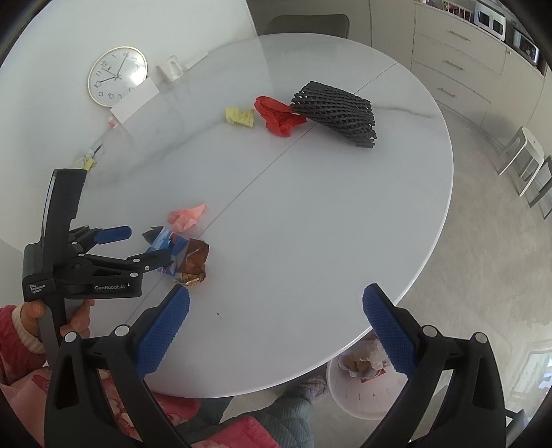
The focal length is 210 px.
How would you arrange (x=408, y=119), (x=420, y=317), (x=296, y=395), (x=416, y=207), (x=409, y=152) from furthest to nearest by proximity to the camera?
(x=420, y=317) → (x=296, y=395) → (x=408, y=119) → (x=409, y=152) → (x=416, y=207)

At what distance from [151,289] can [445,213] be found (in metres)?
0.421

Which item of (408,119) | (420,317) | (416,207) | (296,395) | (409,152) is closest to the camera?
(416,207)

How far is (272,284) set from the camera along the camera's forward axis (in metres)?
0.231

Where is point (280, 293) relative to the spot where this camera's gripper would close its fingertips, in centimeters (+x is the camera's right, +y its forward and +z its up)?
(0.5, 9.5, -3.6)

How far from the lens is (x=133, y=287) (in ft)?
0.460

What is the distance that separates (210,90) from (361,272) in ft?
1.872

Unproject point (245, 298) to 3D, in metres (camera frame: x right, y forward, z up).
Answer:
(-0.034, 0.230, -0.081)

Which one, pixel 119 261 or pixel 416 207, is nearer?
pixel 119 261

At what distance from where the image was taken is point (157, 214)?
31.7 cm

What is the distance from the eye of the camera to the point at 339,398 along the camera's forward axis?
0.331 metres

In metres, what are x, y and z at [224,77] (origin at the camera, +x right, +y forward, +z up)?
(-0.150, 0.502, 0.444)

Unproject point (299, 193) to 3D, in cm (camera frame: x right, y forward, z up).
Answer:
(3.2, 27.2, 4.4)

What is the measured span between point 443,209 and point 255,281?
0.260 meters

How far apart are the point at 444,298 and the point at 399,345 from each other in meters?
1.082

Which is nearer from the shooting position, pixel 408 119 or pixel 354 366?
pixel 408 119

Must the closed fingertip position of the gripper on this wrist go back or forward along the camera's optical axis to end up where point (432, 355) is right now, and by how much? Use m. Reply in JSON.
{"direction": "back", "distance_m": 0.079}

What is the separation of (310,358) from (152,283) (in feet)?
0.771

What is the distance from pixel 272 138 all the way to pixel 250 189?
0.105m

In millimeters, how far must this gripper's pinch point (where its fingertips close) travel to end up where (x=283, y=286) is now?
102

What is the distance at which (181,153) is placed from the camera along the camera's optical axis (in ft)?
1.215

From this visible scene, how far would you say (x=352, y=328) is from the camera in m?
0.191

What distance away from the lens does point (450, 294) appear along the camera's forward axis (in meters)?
0.749

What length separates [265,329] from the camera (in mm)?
210

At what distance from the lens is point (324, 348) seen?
0.189m

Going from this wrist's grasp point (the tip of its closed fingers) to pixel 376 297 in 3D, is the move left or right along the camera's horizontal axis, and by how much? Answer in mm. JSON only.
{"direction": "right", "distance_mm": 50}

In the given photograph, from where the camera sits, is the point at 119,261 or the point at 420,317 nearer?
the point at 119,261
